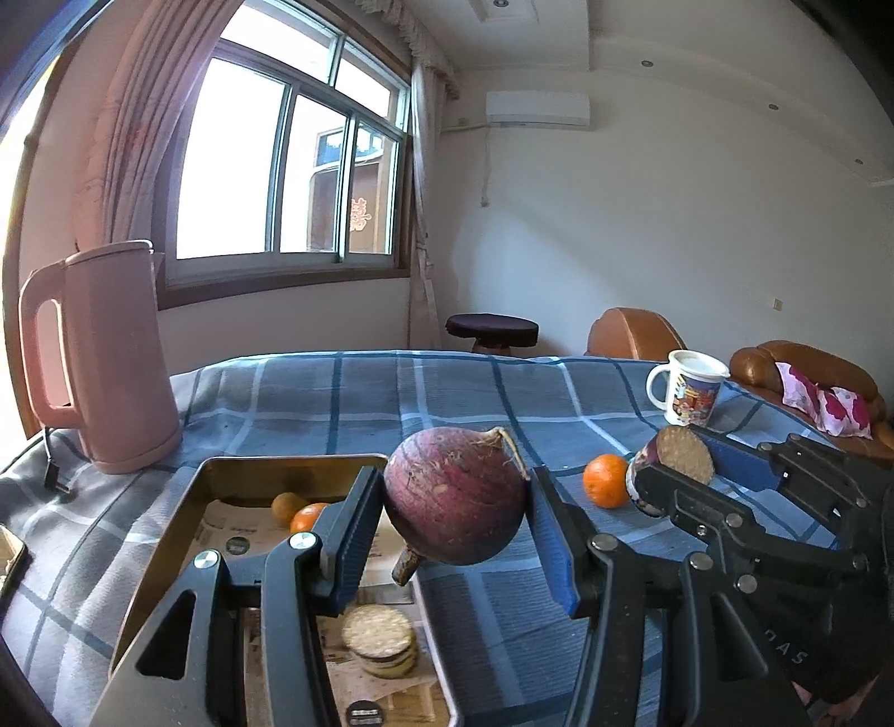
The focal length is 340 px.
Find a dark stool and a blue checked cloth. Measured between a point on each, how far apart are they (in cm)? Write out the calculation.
Dark stool: at (495, 331), depth ≈ 213.3 cm
Blue checked cloth: at (510, 650), depth ≈ 14.2 cm
Offset across the image ≈ 54.1 cm
Depth offset = 213.3 - 14.2 = 199.1 cm
Distance = √(offset across the image² + depth offset²) = √(54.1² + 199.1²) = 206.3 cm
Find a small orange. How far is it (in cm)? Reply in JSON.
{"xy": [607, 473], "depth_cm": 25.2}
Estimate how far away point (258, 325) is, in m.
1.23
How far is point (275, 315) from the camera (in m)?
1.31
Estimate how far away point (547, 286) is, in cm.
243.0
